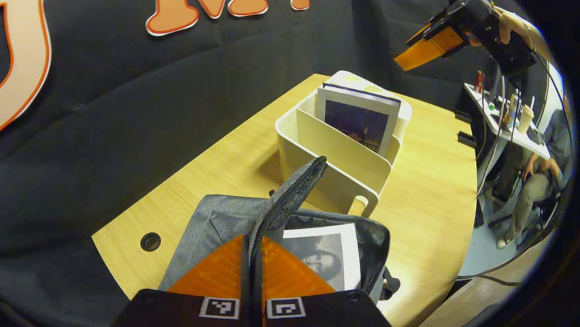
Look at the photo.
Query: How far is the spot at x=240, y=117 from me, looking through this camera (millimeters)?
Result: 663 millimetres
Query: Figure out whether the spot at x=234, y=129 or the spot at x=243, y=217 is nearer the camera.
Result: the spot at x=243, y=217
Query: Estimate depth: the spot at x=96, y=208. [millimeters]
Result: 362 millimetres
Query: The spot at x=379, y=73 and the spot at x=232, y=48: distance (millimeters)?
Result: 1092 millimetres
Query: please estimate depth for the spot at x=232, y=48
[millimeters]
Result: 459 millimetres
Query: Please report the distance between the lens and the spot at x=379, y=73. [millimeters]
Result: 1208 millimetres
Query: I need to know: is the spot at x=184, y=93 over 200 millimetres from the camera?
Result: yes
